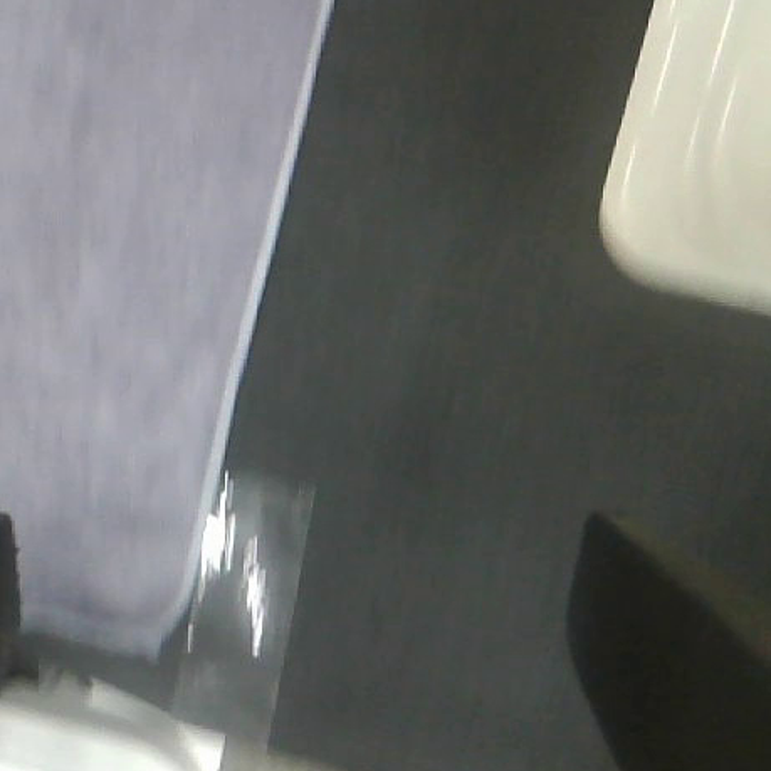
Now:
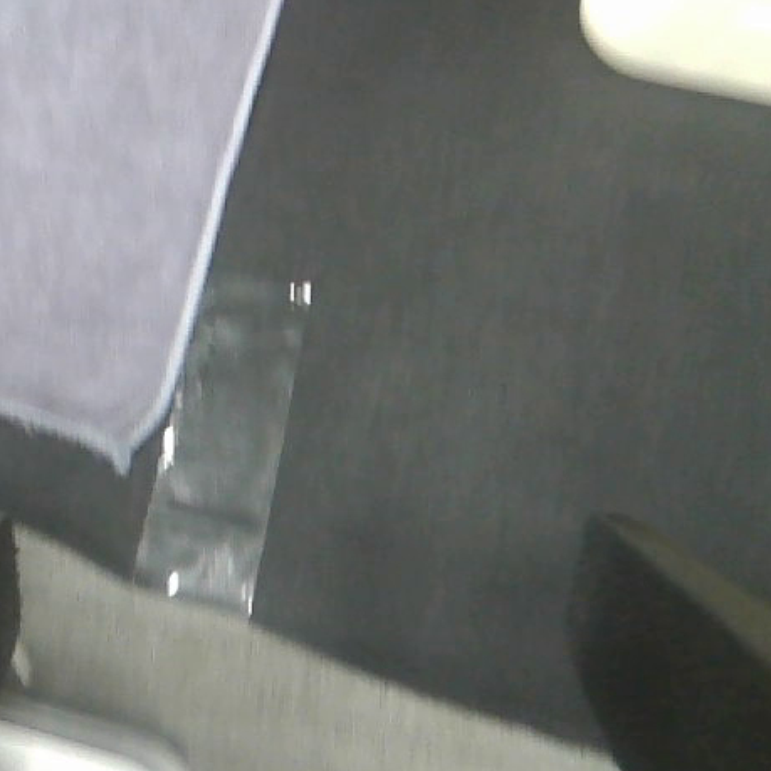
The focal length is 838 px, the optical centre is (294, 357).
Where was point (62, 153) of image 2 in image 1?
[81, 358]
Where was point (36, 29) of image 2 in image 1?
[39, 223]
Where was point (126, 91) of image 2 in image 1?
[135, 293]
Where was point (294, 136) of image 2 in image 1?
[297, 346]
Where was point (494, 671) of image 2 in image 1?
out of view
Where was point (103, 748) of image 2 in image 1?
out of view
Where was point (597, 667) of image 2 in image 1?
on the gripper
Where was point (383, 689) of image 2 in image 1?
out of view
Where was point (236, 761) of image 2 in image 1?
out of view
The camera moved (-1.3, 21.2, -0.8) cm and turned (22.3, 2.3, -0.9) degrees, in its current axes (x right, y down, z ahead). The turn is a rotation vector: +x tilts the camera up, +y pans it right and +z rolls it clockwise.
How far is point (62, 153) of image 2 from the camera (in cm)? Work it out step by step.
In image 1: (81, 358)
Lens distortion: small
With the camera's turn undone = (81, 358) rotated by (-22.3, -2.3, 0.9) degrees = (23, 700)
Disparity in y = 700 − 153 = 547 px
Pixels from centre = 700 − 357 = 343 px
Depth = (focal length × move down − pixels from centre × move ahead) / disparity = (838 × 21.2 − 343 × (-0.8)) / 547 = (17765.6 − (-274.4)) / 547 = 18040 / 547 = 33.0 cm
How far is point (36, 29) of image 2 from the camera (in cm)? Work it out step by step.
In image 1: (39, 223)
Lens distortion: small
With the camera's turn undone = (39, 223) rotated by (-22.3, -2.3, 0.9) degrees = (-3, 550)
Disparity in y = 550 − 29 = 521 px
Pixels from centre = 550 − 357 = 193 px
Depth = (focal length × move down − pixels from centre × move ahead) / disparity = (838 × 21.2 − 193 × (-0.8)) / 521 = (17765.6 − (-154.4)) / 521 = 17920 / 521 = 34.4 cm
